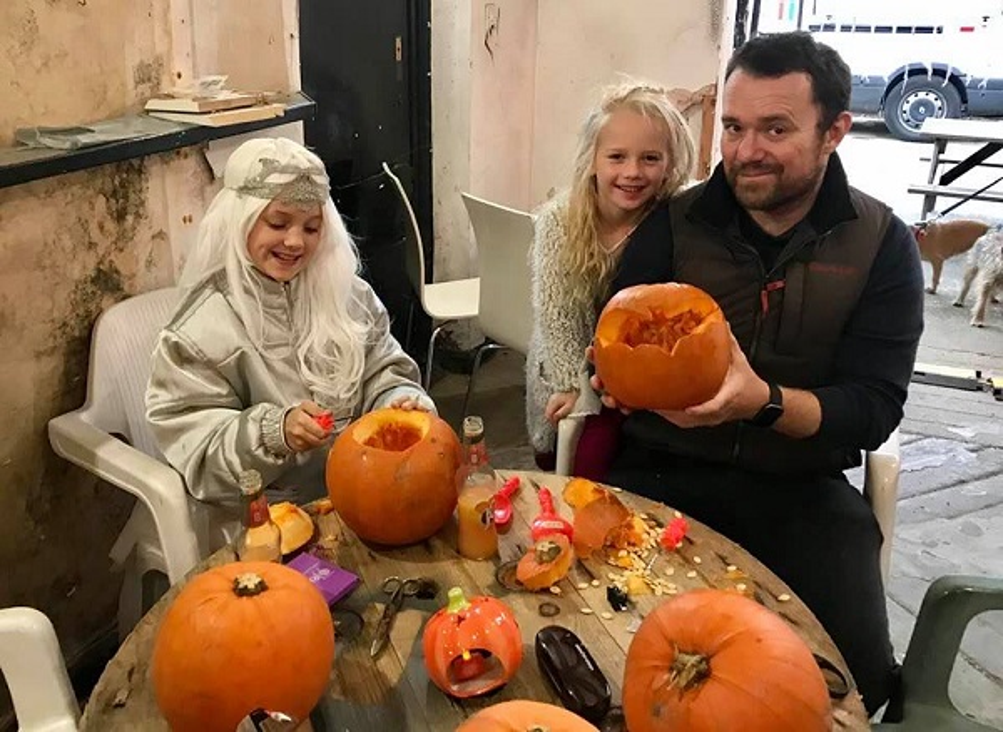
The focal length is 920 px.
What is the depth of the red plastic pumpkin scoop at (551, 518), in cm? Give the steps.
Edges: (546, 487), (546, 537)
True span: about 8.2 cm
Span in pixels = 537 - 487 = 50 px
Distance = focal length * true span / span in pixels = 920 * 8.2 / 50 = 150.9 cm
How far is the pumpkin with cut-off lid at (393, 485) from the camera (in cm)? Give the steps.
Edges: (393, 408), (393, 546)
True span: about 22.1 cm
Span in pixels = 546 - 408 = 138 px
Distance = focal length * true span / span in pixels = 920 * 22.1 / 138 = 147.3 cm
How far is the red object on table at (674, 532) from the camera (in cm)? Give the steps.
Edges: (685, 517), (664, 549)
True span: about 6.4 cm
Span in pixels = sqrt((685 - 664)^2 + (549 - 517)^2) = 38 px
Distance = focal length * true span / span in pixels = 920 * 6.4 / 38 = 154.9 cm
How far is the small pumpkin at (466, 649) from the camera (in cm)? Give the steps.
Edges: (460, 587), (460, 699)
True span: about 14.6 cm
Span in pixels = 699 - 587 = 112 px
Distance = focal length * true span / span in pixels = 920 * 14.6 / 112 = 119.9 cm
